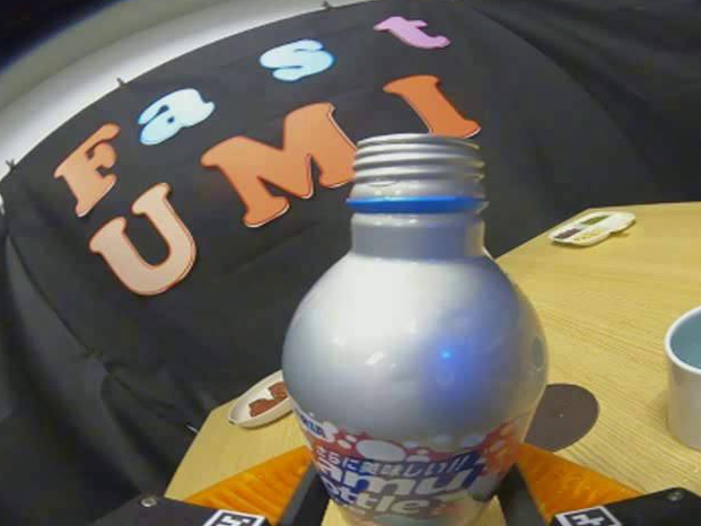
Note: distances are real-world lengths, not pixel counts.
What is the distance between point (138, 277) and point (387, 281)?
2.665 feet

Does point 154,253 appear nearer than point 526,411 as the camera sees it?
No

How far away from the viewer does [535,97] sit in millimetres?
659

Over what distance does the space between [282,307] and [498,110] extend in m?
0.661

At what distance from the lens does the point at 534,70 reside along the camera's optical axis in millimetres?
645

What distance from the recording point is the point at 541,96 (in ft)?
2.154

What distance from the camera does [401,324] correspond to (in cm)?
7.3

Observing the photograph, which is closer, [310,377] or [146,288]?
[310,377]

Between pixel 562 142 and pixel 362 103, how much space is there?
43.2cm

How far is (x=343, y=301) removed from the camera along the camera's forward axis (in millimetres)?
82

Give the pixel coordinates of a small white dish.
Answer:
[262, 401]

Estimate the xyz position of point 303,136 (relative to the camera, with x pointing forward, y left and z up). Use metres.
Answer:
(0.694, 0.099, 0.291)

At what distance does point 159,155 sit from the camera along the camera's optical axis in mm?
688

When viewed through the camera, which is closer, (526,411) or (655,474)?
(526,411)

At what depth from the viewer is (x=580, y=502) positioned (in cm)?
6.7

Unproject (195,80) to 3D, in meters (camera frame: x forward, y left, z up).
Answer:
(0.662, 0.346, 0.466)

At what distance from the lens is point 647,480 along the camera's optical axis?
11.6 cm

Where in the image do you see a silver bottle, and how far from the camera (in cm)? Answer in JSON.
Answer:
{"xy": [414, 345], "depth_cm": 7.1}

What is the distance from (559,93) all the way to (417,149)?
830 millimetres

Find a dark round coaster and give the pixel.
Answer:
(567, 415)
